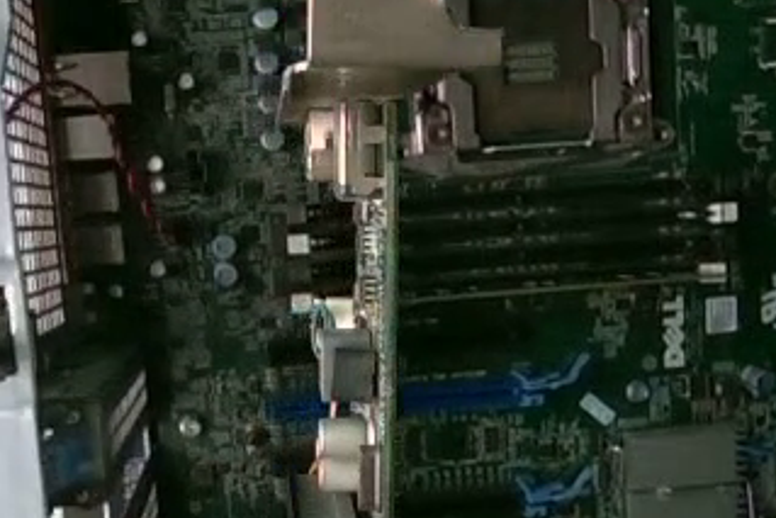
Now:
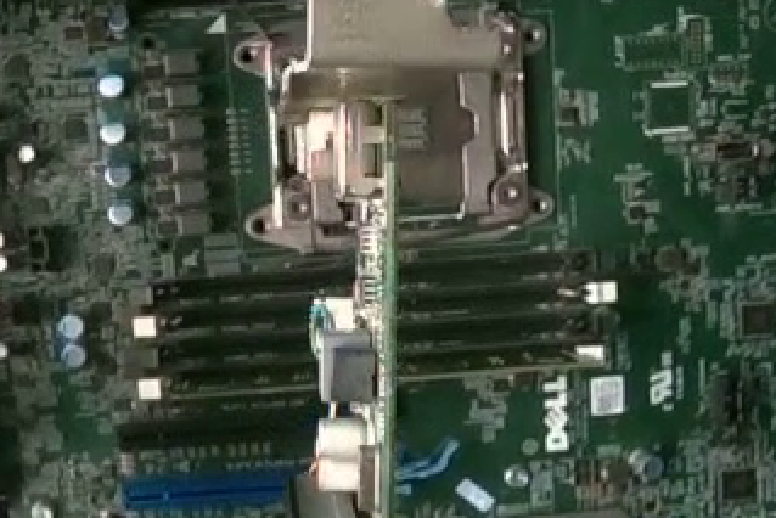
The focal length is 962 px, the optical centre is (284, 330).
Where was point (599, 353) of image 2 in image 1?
[721, 270]
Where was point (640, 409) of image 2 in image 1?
[752, 328]
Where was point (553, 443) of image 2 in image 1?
[670, 360]
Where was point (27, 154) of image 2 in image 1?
[187, 82]
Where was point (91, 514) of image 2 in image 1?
[236, 427]
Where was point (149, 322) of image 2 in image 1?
[303, 240]
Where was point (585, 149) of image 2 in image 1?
[703, 81]
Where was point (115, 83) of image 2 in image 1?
[270, 17]
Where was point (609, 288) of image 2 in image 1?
[731, 208]
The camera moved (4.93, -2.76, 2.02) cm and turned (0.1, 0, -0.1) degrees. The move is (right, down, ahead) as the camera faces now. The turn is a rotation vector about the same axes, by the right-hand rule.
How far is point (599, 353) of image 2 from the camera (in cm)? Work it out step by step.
In image 1: (721, 270)
Lens distortion: small
Without the rotation = (721, 270) rotated by (-0.1, 0, 0.1) degrees = (721, 272)
Parallax in x = 721 - 599 = 122 px
Pixels from centre = 721 - 284 = 437 px
Depth = (focal length * move right - pixels from centre * move ahead) / parallax = (962 * 4.93 - 437 * 2.02) / 122 = (4742.66 - 882.74) / 122 = 3859.92 / 122 = 31.6 cm
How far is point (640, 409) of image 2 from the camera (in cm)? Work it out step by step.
In image 1: (752, 328)
Lens distortion: small
Without the rotation = (752, 328) rotated by (-0.1, 0, 0.1) degrees = (752, 330)
Parallax in x = 752 - 640 = 112 px
Pixels from centre = 752 - 284 = 468 px
Depth = (focal length * move right - pixels from centre * move ahead) / parallax = (962 * 4.93 - 468 * 2.02) / 112 = (4742.66 - 945.36) / 112 = 3797.3 / 112 = 33.9 cm
